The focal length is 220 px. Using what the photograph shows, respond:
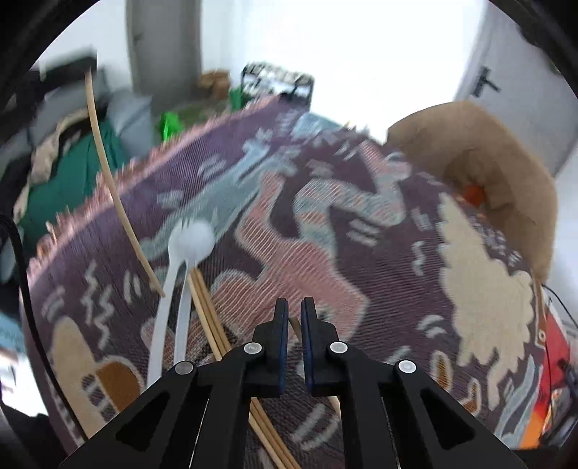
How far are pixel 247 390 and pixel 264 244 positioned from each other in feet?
0.481

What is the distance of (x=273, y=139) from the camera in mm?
296

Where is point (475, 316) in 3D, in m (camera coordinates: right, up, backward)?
(0.203, -0.076, -0.177)

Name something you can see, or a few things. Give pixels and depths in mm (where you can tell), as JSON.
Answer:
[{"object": "white fork", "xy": [163, 310], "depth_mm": 149}, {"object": "held chopstick", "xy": [111, 181]}, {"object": "white plastic spoon", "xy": [195, 242], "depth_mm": 186}, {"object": "cloth", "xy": [361, 253], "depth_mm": 205}]

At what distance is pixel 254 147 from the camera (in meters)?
0.281

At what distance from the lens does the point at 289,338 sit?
160 mm

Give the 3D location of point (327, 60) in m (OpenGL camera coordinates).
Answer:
(0.246, 1.348, -1.153)

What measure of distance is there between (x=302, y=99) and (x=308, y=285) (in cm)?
170.1

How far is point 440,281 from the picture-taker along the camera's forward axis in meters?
0.197

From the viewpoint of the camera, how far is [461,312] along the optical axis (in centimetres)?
17.9

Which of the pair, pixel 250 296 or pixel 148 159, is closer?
pixel 250 296

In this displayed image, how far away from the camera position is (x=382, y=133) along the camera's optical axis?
4.396ft

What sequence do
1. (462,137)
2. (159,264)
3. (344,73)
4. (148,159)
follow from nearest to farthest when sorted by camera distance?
(159,264) < (148,159) < (462,137) < (344,73)

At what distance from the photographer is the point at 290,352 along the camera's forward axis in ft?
0.499

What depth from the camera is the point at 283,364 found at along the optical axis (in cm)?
7.3

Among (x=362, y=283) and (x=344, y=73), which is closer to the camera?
(x=362, y=283)

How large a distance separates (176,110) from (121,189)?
2303 mm

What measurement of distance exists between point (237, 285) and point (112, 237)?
0.157 metres
